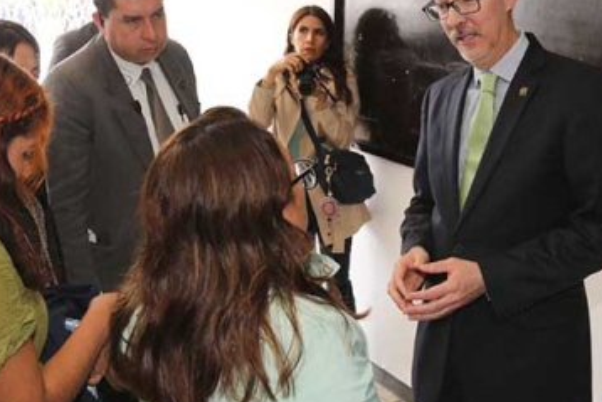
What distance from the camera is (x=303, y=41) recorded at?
3.36 meters

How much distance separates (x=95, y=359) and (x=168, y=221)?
40cm

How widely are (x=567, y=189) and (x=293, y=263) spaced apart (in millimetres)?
803

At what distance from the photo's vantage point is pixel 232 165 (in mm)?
1034

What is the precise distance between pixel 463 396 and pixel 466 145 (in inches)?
23.1

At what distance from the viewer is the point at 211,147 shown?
105cm

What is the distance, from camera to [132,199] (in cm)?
224

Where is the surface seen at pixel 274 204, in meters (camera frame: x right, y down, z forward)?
(-0.03, 0.00, 1.05)

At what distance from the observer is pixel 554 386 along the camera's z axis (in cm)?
162

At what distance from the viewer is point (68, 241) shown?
6.98 feet

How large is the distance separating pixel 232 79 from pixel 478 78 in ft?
9.78

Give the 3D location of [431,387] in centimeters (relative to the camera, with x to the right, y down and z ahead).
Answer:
(31, 44, 176)

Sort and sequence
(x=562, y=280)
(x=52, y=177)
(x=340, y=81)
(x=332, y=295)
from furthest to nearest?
(x=340, y=81)
(x=52, y=177)
(x=562, y=280)
(x=332, y=295)

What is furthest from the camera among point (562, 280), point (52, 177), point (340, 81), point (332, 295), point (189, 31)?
point (189, 31)

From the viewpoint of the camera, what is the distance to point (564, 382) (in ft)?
5.33

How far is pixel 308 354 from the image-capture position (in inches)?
40.2

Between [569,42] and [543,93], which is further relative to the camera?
[569,42]

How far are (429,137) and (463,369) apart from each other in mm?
578

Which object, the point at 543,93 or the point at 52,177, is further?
the point at 52,177

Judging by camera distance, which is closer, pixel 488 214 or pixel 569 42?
pixel 488 214

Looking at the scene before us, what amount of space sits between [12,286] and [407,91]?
210cm

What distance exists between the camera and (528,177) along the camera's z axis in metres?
1.57

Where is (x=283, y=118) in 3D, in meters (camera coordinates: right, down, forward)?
(-0.08, -0.37, 3.35)
